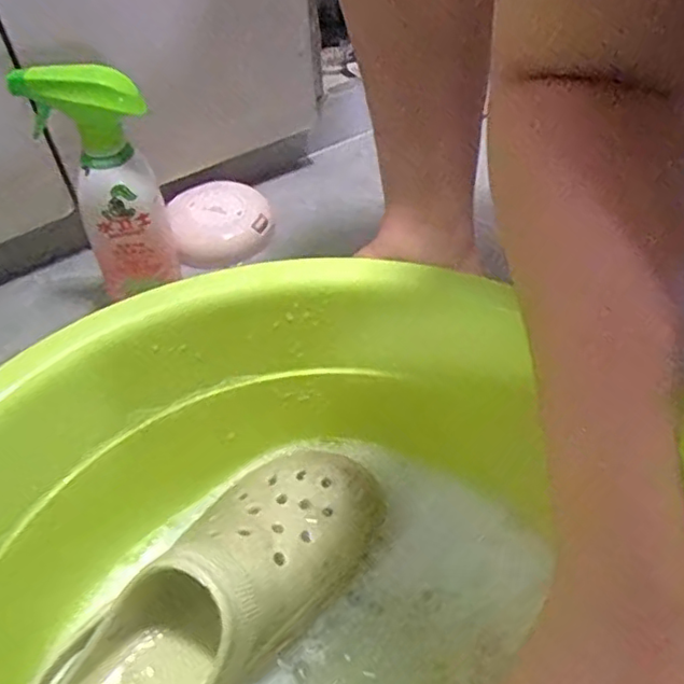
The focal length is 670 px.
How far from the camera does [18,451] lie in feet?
1.24

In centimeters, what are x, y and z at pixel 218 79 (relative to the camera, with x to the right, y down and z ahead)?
(-13.2, -28.0, 71.8)

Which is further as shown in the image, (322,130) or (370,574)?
(322,130)

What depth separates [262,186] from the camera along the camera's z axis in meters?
0.80

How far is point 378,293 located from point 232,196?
380 mm

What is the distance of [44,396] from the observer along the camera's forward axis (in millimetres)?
378

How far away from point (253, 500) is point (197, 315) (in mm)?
128

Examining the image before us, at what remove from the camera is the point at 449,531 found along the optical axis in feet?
1.49

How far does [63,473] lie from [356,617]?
8.05 inches

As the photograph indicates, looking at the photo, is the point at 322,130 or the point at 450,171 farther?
the point at 322,130

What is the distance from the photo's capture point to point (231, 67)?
715 mm

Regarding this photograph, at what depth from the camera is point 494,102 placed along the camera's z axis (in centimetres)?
32.3

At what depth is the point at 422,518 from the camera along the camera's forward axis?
0.46 m

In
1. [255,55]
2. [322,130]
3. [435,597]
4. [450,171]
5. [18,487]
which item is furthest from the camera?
[322,130]

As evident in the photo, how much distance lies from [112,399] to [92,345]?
0.125ft

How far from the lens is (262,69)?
717 mm

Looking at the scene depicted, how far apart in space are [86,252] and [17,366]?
38.5 cm

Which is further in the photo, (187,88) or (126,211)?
(187,88)

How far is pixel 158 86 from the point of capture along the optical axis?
747mm

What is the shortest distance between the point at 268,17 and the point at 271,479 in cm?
47.8

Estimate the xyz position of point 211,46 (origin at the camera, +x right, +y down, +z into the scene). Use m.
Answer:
(-0.136, -0.308, 0.704)

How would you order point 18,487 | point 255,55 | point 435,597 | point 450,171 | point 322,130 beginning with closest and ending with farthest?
point 18,487 < point 435,597 < point 450,171 < point 255,55 < point 322,130

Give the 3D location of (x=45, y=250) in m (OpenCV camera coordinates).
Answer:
(-0.307, -0.095, 0.705)
